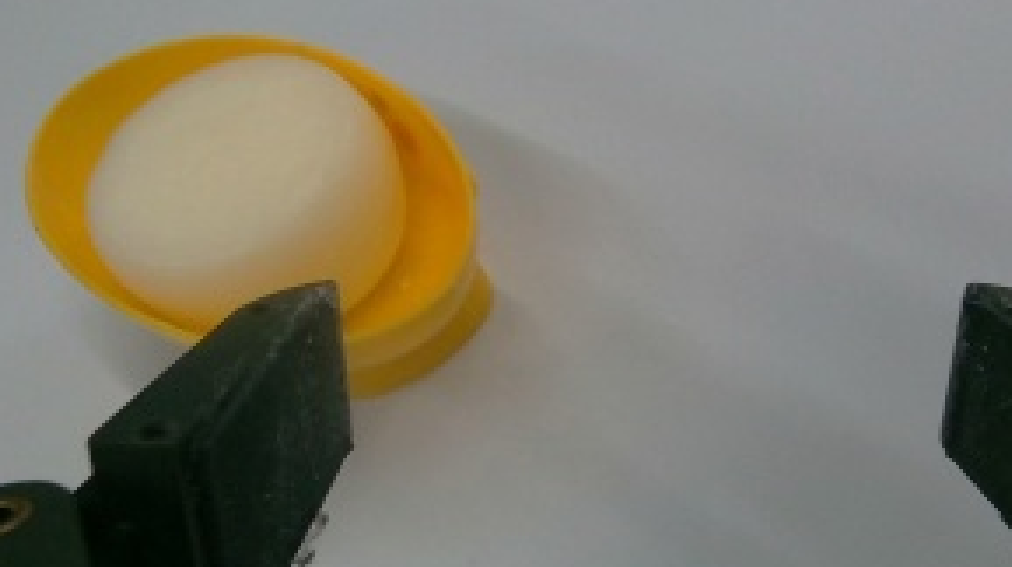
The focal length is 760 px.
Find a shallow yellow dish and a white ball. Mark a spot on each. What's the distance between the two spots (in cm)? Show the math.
Shallow yellow dish: at (425, 309), depth ≈ 15.3 cm
White ball: at (246, 187), depth ≈ 15.3 cm
Difference in the image plane ≈ 4.4 cm
Depth difference = 15.3 − 15.3 = 0.0 cm
Distance = √(difference in the image plane² + depth difference²) = √(4.4² + 0.0²) = 4.4 cm
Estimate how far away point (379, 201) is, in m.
0.16
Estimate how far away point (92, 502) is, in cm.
6.4
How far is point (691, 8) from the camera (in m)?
0.25
